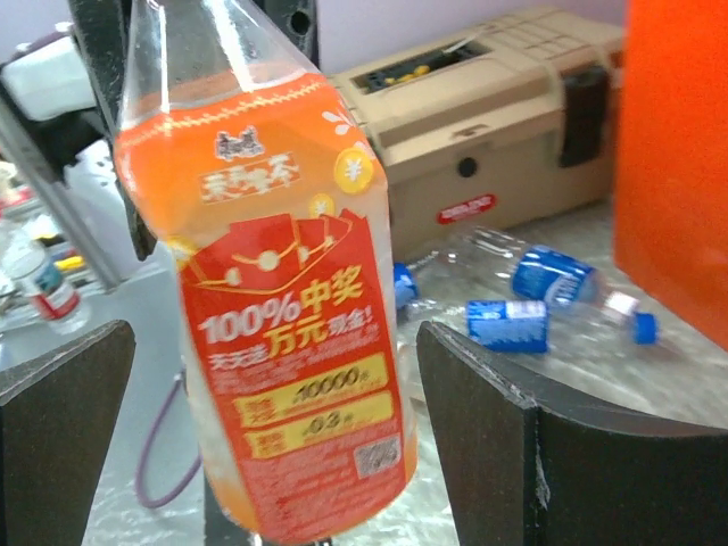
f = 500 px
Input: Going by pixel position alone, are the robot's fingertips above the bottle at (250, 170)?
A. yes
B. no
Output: B. no
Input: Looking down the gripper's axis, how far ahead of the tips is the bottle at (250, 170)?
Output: 0.5 cm.
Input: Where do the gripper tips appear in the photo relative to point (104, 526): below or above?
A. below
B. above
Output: B. above
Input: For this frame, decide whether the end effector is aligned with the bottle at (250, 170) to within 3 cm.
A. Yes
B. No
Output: B. No
